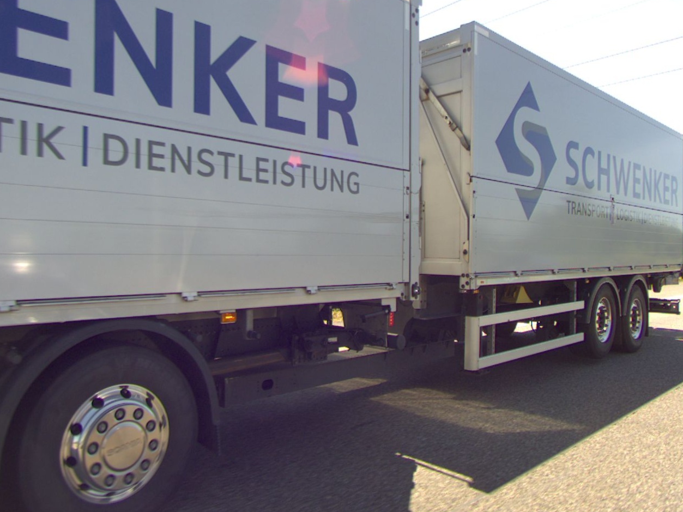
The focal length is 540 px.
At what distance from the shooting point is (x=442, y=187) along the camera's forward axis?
469 cm

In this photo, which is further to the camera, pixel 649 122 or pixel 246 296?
pixel 649 122

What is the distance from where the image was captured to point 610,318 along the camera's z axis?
318 inches

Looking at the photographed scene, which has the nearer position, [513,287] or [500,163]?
[500,163]

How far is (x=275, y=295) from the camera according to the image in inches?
128

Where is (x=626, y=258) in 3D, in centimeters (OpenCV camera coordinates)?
(394, 3, 808)

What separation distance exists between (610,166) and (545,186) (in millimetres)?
2077

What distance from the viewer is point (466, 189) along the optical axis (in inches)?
220

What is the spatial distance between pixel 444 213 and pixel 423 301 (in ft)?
3.50

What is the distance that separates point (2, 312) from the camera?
224 cm

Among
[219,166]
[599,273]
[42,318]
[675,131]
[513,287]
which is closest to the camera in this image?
[42,318]

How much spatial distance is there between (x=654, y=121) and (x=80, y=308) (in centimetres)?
922

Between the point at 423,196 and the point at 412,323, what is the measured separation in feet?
4.63

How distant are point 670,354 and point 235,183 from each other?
773cm

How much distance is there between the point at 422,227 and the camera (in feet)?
19.6

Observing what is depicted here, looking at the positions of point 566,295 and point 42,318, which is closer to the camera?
point 42,318

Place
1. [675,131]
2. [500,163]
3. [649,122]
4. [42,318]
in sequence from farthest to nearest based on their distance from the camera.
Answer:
1. [675,131]
2. [649,122]
3. [500,163]
4. [42,318]

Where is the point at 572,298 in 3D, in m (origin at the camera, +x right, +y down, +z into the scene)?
(3.08, 0.55, 7.71)

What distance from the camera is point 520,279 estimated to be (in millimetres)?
5822

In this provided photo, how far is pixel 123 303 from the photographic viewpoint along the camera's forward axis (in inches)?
103

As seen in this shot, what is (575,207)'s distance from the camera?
679cm

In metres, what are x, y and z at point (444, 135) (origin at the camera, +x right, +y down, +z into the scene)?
(1.05, -1.20, 5.77)

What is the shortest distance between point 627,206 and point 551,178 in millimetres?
2427
